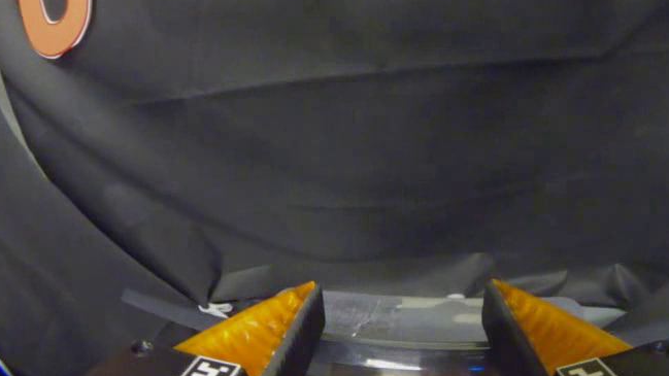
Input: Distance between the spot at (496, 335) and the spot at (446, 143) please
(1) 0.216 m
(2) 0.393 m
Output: 2
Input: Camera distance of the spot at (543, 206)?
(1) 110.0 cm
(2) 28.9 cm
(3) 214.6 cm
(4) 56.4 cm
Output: 4
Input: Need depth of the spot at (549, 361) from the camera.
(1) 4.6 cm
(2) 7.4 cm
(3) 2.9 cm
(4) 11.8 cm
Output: 2
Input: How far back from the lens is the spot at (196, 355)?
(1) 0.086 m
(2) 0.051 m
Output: 1
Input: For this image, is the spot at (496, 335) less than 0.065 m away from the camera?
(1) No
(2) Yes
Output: 1
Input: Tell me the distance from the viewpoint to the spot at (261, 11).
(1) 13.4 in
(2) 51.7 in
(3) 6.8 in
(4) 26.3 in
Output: 1
